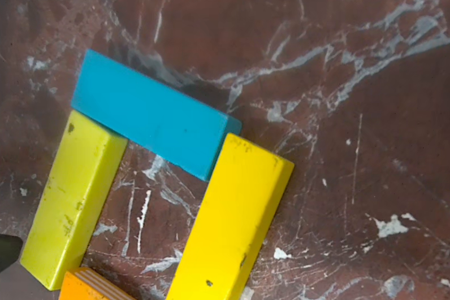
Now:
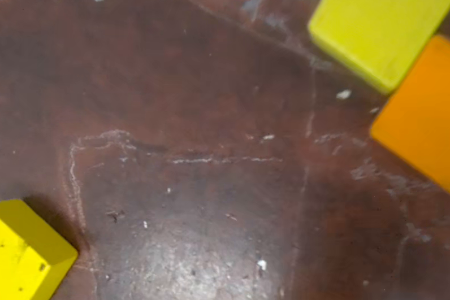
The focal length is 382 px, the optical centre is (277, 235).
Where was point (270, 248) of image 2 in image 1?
out of view
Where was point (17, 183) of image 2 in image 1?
out of view
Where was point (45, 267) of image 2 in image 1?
out of view
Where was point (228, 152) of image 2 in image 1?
out of view
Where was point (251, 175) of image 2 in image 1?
out of view
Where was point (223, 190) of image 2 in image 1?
out of view
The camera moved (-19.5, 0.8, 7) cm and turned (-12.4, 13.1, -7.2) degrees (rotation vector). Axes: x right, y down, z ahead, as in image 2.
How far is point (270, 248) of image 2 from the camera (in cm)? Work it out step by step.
Match in image 1: out of view, so can't triangulate
Depth ~ 13.2 cm
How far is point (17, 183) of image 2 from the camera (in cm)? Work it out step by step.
Match in image 1: out of view, so can't triangulate
Depth ~ 14.3 cm
